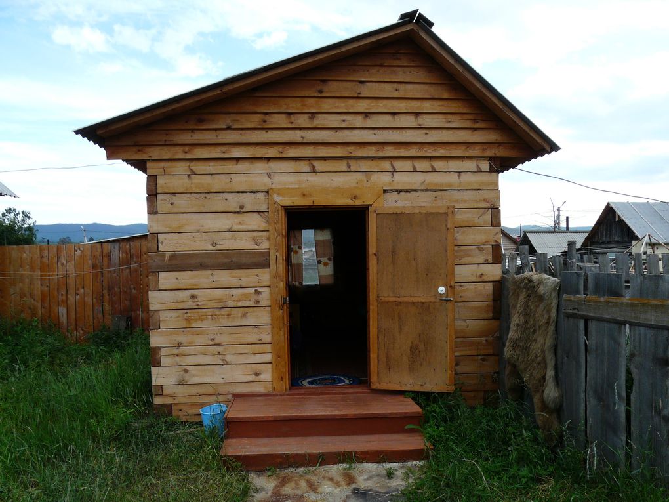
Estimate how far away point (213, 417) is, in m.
4.56
